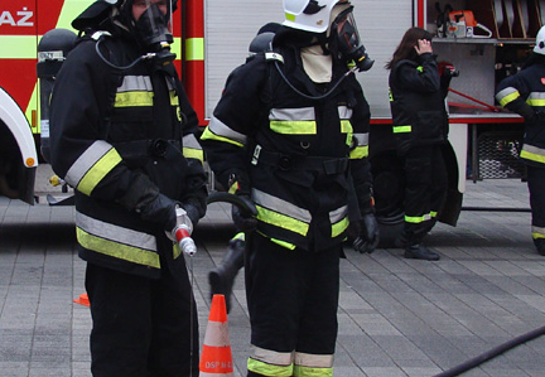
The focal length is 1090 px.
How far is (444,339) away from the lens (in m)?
6.64

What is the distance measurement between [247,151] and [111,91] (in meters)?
0.98

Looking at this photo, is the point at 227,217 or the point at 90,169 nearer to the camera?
the point at 90,169

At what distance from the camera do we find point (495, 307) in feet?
24.9

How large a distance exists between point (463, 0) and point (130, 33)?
6.80m

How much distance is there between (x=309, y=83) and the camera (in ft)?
16.0

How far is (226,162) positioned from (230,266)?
0.47m

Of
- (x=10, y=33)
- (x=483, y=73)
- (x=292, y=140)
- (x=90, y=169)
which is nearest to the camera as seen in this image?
(x=90, y=169)

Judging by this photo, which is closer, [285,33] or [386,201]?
[285,33]

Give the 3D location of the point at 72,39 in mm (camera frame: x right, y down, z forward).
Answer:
(-1487, -1109, 7979)

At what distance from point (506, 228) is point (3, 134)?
5.22 meters

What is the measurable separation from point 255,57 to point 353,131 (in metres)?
0.62

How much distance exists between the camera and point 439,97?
9347mm

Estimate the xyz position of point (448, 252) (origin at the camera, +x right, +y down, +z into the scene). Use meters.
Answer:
(1.55, 0.57, 9.75)

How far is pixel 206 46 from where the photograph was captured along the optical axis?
29.9ft

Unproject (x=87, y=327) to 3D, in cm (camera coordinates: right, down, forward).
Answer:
(-112, 85, 656)

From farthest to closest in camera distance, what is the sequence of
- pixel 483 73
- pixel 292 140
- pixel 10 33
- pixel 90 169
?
pixel 483 73, pixel 10 33, pixel 292 140, pixel 90 169

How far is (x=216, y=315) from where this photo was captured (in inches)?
201

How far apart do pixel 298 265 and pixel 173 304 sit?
740 mm

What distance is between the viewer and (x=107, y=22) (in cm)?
430

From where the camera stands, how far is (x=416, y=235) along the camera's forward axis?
30.6ft

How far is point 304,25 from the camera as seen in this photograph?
4.85 metres

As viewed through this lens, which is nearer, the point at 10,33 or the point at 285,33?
the point at 285,33
